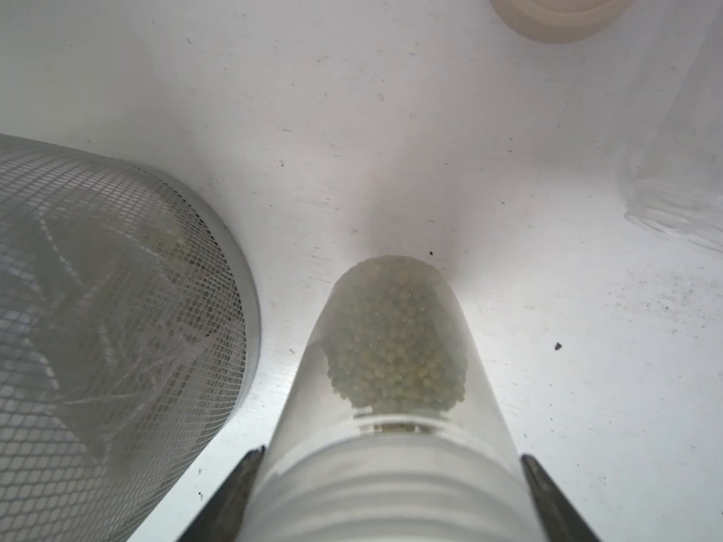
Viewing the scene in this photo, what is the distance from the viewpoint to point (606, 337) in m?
0.20

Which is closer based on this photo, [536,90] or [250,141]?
[536,90]

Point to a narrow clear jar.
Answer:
(391, 392)

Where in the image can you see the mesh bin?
(24,334)

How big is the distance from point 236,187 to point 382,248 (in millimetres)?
95

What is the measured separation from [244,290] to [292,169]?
0.07 meters

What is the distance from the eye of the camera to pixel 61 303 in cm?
13.7

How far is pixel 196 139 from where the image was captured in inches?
9.19

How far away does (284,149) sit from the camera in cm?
22.3

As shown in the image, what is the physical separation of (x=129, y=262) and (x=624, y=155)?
0.24 m

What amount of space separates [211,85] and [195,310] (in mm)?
124

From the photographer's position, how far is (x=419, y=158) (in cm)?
20.7

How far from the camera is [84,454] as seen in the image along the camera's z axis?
5.43 inches

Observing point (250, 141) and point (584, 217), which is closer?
point (584, 217)

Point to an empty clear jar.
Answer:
(712, 148)

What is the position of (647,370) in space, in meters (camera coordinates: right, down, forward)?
(0.159, 0.052, 0.199)

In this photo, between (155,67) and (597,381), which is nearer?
(597,381)

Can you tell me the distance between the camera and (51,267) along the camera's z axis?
138mm

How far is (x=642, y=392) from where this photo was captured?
20.1 centimetres

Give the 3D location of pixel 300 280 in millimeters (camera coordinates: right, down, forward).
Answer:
(-36, 5, 234)
